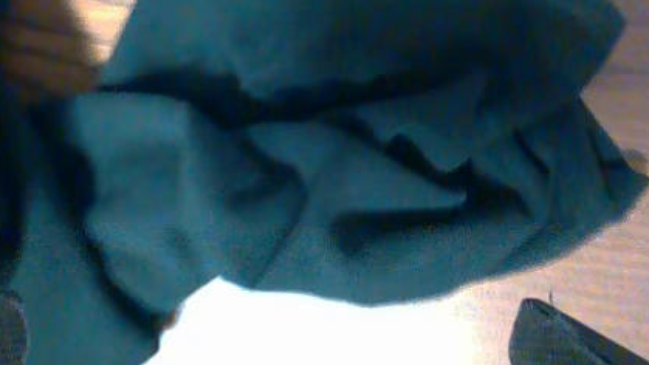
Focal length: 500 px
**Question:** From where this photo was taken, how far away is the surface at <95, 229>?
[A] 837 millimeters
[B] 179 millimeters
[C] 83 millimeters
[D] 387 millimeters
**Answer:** B

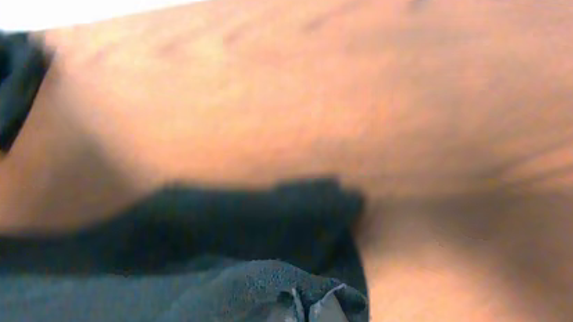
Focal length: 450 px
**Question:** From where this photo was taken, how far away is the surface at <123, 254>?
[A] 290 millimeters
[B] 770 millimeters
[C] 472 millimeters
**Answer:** C

